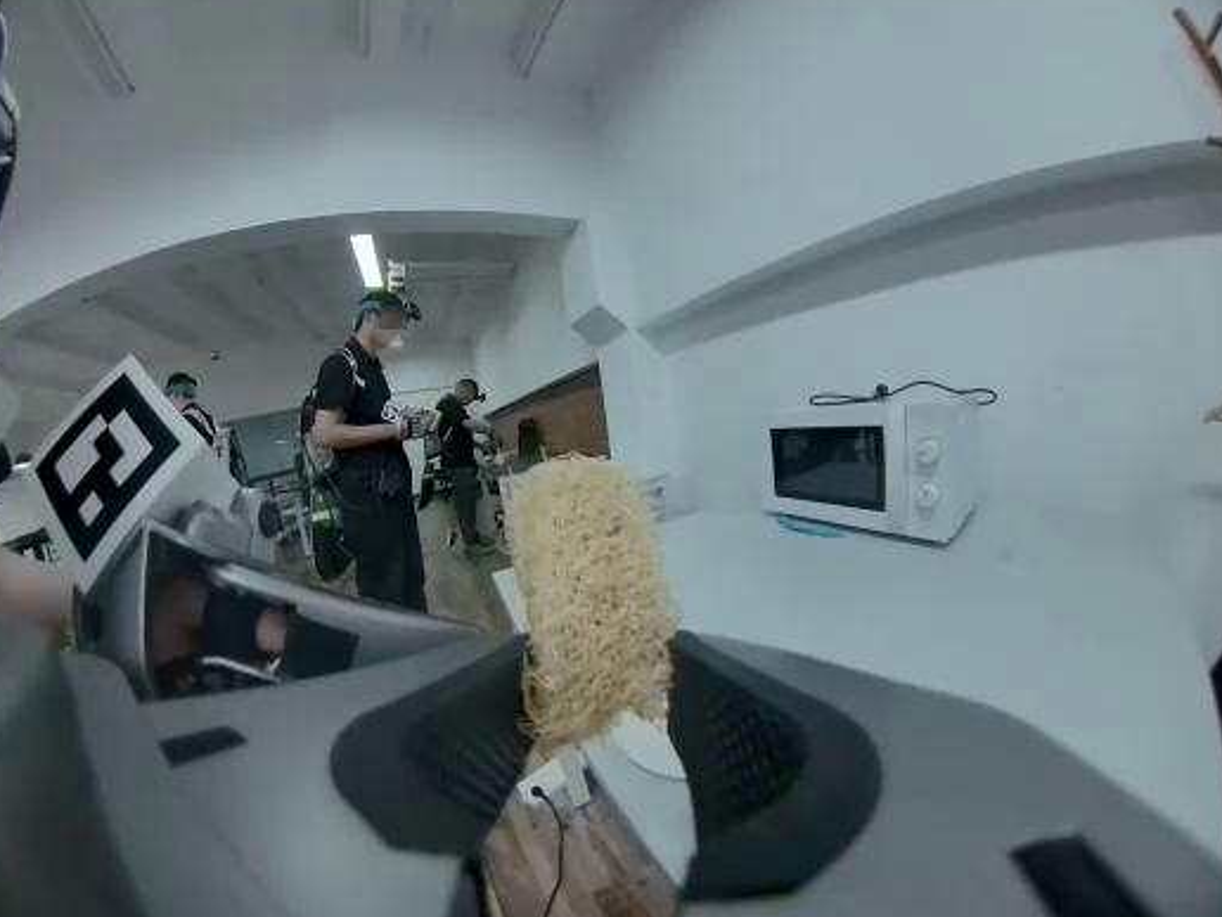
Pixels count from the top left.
Operator: please estimate depth for the scrubber
Robot: Roughly 10.2cm
Operator: How wide is the scrubber where the fingers would close on it?
Robot: Roughly 4.5cm
